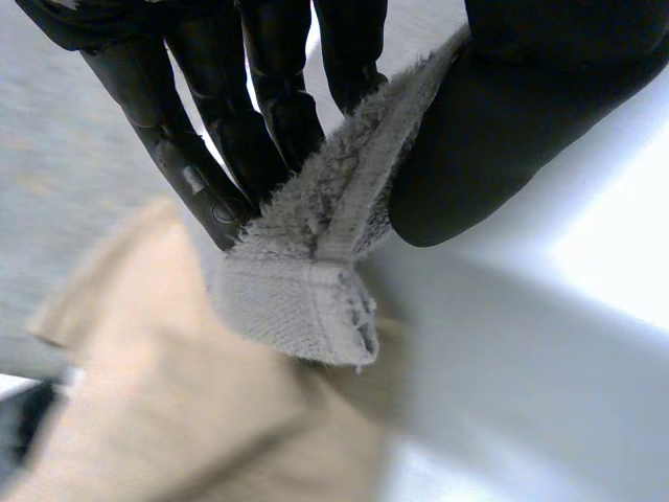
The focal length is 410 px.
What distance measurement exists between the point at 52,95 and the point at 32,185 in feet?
0.386

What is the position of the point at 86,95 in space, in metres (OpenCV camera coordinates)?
(-0.327, -0.209, 0.534)

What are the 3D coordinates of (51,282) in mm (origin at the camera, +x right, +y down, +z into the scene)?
(-397, 40, 569)

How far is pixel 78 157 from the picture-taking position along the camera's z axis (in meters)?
0.547

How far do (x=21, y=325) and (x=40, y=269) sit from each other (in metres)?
0.085

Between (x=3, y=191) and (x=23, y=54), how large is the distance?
16.8 cm

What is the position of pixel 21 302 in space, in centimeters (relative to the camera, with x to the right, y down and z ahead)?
(-43.0, 6.6, 55.7)

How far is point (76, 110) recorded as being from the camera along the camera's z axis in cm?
53.2

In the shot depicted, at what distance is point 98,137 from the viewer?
1.819ft

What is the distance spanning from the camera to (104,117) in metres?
0.551

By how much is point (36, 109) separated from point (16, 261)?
20.1cm

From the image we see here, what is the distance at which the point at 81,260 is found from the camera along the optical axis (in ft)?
1.904

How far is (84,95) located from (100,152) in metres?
0.073

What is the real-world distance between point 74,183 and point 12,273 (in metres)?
0.144

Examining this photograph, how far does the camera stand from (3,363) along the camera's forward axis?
0.565 meters

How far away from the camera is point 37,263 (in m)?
0.553

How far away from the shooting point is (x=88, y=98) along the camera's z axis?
1.758 ft

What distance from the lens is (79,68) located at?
52.3cm
